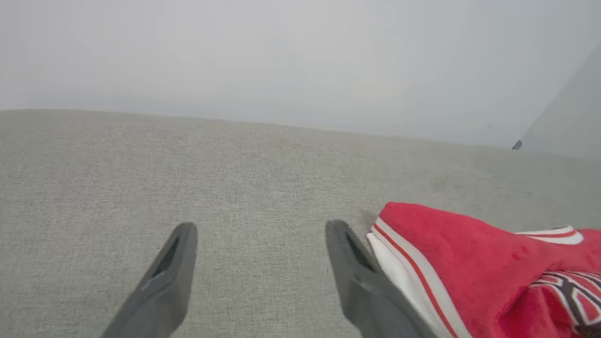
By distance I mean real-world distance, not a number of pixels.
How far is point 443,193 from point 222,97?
36.2 centimetres

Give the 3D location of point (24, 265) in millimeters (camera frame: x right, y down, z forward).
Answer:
(-203, 71, 211)

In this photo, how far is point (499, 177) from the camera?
1.354 ft

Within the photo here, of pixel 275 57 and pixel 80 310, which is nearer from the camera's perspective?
pixel 80 310

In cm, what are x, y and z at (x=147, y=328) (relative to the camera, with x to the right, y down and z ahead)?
(-3.2, 3.3, 6.3)

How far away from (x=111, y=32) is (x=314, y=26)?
0.962 ft

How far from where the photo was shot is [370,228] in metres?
0.30

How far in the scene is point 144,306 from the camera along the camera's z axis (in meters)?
0.07

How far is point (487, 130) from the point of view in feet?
2.42

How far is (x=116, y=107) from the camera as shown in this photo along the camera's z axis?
501 millimetres

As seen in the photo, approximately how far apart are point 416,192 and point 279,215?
0.15 m

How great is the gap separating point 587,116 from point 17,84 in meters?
1.20

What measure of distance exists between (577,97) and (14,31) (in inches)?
43.23

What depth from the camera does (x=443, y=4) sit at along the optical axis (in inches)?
20.74

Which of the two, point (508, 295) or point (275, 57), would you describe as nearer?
point (508, 295)

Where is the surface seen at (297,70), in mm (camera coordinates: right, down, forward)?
(-6, -160, 539)

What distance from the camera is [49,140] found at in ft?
1.04

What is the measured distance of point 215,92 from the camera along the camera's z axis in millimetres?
528

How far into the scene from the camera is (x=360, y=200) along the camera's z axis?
0.33 m

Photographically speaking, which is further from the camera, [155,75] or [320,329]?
[155,75]

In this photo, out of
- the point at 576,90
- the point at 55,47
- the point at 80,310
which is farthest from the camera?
the point at 576,90

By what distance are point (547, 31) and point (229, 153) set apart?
61.1 centimetres

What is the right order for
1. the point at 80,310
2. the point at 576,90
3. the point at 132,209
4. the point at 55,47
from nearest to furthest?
the point at 80,310, the point at 132,209, the point at 55,47, the point at 576,90
